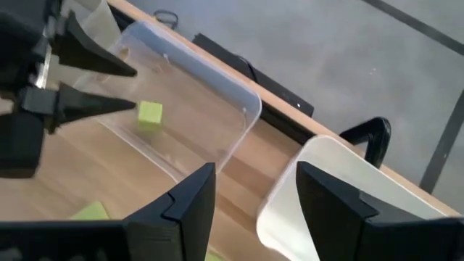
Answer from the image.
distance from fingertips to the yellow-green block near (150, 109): 258 millimeters.
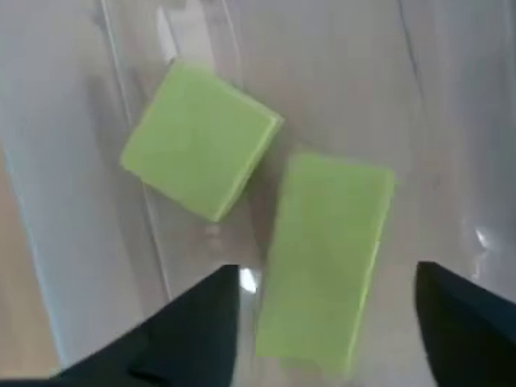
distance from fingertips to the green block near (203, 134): 48 millimeters.
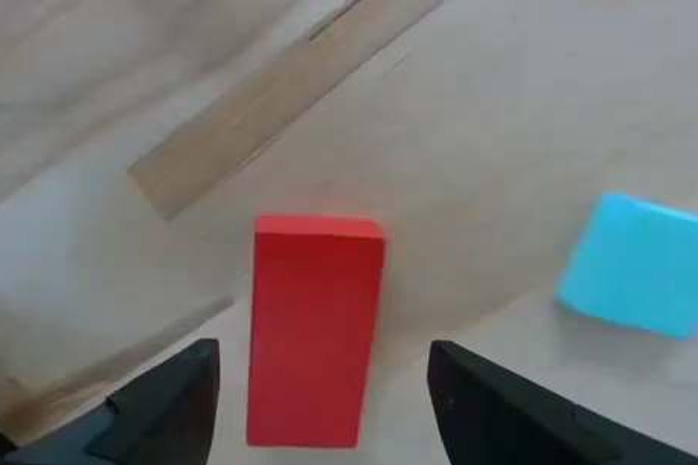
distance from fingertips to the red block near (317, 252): 25 millimeters.
